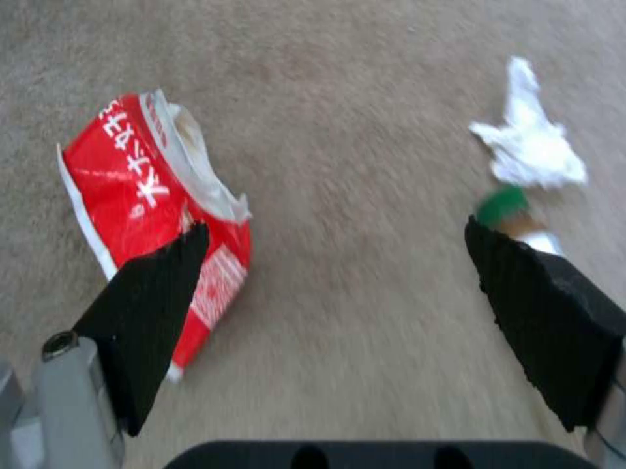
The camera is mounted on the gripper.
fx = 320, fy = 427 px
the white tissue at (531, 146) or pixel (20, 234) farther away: the white tissue at (531, 146)
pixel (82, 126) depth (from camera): 29.0 cm
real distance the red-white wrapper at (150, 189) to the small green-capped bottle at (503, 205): 31.0 cm
